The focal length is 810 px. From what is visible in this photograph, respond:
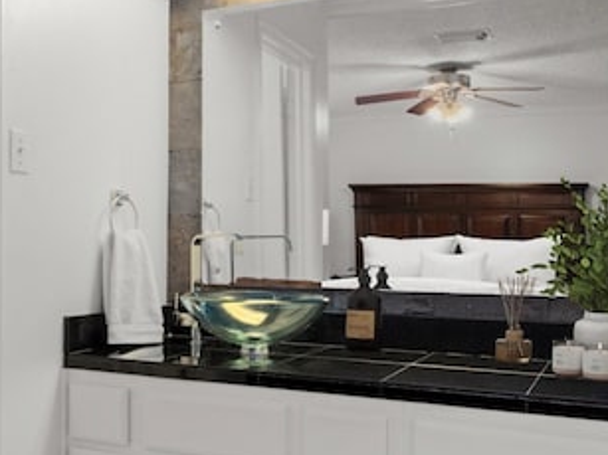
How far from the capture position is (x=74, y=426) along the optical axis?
2.25 metres

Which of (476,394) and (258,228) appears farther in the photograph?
(258,228)

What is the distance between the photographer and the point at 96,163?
2.42 metres

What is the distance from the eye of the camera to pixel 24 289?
83.2 inches

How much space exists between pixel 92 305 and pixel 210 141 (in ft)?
2.35

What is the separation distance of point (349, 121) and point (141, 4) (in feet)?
2.63

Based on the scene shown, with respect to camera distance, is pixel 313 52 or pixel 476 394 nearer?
pixel 476 394

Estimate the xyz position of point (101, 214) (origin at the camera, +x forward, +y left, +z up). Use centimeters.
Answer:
(245, 63, 4)

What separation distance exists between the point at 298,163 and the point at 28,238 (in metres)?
0.91

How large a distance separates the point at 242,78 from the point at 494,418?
1.44m

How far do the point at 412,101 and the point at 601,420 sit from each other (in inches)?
44.2

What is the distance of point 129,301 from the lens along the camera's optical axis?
7.94ft

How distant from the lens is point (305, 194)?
2.60 m

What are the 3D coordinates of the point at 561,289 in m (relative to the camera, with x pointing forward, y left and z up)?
(2.13, -0.65, -0.16)

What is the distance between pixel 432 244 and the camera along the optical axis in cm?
242

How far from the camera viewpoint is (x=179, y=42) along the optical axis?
279 cm

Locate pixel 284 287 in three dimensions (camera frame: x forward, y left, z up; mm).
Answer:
(2610, 67, -196)

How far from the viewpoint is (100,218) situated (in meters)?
2.44

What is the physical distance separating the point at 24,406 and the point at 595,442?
55.2 inches

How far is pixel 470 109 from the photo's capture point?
2404mm
